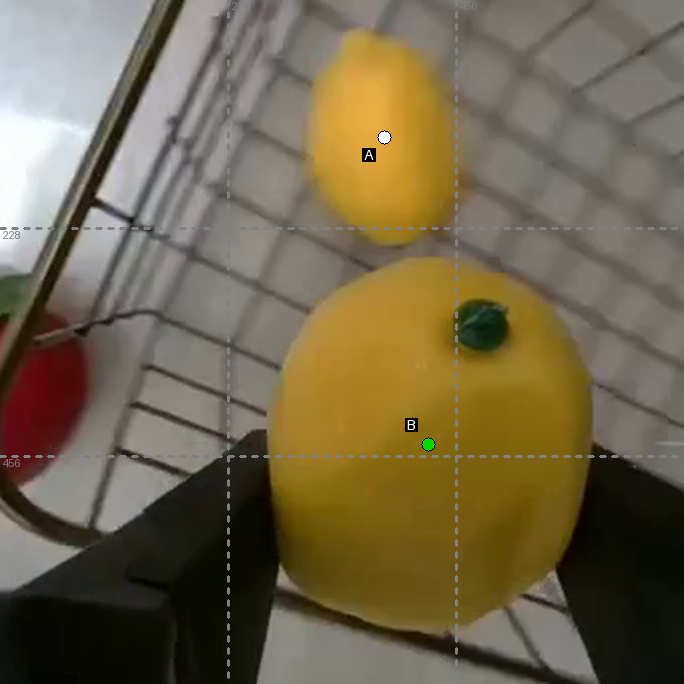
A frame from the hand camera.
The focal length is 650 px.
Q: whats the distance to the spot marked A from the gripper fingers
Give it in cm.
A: 12.2 cm
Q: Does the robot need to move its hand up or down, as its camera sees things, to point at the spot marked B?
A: up
